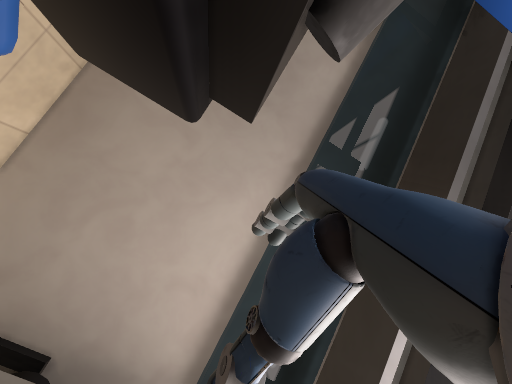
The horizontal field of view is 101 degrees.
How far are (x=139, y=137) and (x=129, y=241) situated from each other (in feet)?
2.591

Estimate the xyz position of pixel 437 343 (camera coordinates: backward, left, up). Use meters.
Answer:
(-0.065, -0.056, -0.047)

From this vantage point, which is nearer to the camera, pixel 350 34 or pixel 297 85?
pixel 350 34

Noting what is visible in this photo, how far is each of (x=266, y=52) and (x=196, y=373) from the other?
2.054 m

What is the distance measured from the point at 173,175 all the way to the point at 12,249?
112.9cm

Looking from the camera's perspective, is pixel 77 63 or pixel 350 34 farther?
pixel 77 63

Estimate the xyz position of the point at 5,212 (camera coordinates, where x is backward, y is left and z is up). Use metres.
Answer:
(-1.411, 1.679, -0.137)

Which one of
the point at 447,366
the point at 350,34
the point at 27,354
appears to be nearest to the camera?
the point at 447,366

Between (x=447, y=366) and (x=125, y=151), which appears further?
(x=125, y=151)

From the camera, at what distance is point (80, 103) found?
1.560 m

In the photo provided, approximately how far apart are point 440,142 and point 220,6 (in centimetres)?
213.8

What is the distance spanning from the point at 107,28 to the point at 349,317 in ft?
6.691

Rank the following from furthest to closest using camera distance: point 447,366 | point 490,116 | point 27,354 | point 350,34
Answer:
1. point 490,116
2. point 27,354
3. point 350,34
4. point 447,366

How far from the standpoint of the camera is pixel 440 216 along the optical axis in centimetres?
7.5

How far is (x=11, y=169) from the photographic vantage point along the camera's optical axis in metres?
1.438

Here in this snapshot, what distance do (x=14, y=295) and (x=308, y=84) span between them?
274.2 centimetres

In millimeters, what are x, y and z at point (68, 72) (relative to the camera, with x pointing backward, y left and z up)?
(-1504, 1339, 854)

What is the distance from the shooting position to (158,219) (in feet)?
5.263

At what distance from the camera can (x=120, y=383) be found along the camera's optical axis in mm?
1465

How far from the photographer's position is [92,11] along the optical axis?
0.327m

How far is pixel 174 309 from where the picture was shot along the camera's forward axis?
5.166 ft

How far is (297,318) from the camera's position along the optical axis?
0.114 m

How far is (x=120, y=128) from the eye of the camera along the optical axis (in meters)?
1.603
